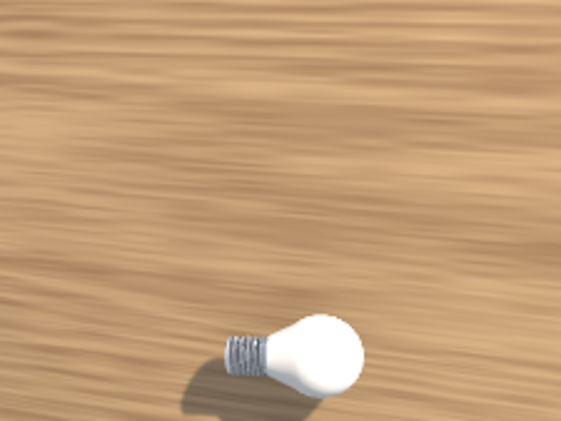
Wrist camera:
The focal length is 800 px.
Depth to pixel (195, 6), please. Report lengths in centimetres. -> 21.9 centimeters
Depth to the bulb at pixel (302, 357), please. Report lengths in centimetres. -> 21.7 centimeters
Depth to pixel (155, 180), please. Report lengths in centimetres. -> 23.4 centimeters
